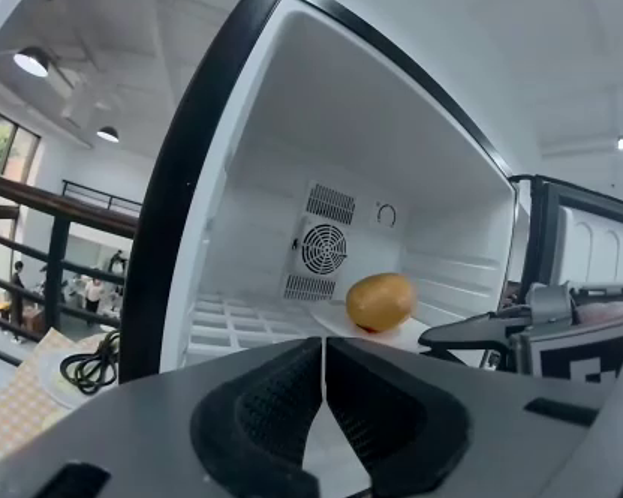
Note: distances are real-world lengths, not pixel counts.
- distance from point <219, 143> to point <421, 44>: 2.001 m
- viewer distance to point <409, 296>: 0.243 m
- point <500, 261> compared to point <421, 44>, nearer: point <500, 261>
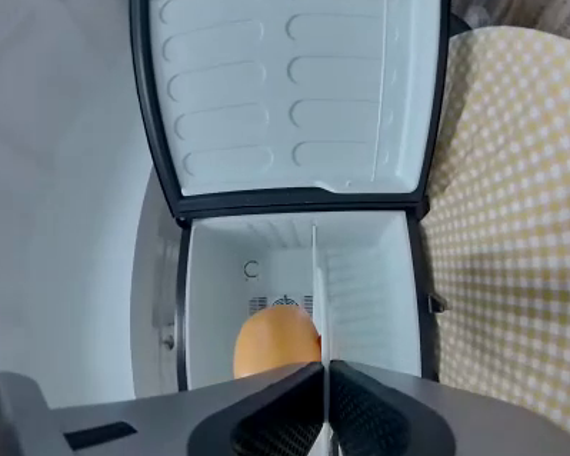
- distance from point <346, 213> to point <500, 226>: 0.255 m
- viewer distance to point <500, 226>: 0.176 m
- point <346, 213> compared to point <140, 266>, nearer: point <346, 213>
